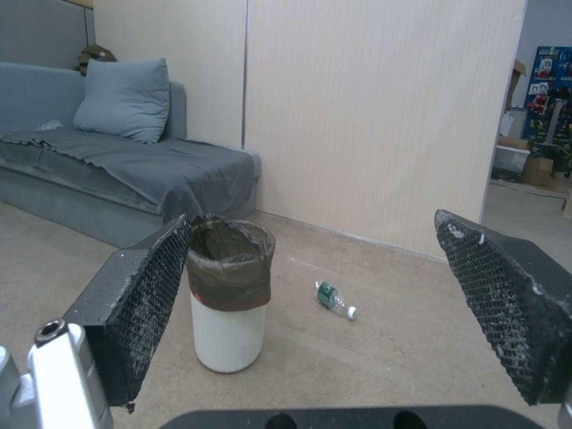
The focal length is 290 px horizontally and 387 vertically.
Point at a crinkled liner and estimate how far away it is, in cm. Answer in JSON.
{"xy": [217, 277], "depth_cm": 67.7}
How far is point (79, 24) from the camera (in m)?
2.031
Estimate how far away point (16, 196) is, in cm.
154.2
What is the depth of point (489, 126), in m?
1.318
